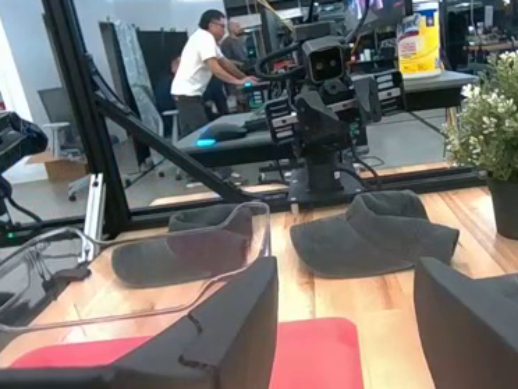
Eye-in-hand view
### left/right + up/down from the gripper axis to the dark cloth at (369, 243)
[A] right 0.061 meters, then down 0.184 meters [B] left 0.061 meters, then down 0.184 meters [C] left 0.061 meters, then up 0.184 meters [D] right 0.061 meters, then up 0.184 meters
A

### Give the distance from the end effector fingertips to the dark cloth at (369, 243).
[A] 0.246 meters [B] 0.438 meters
B

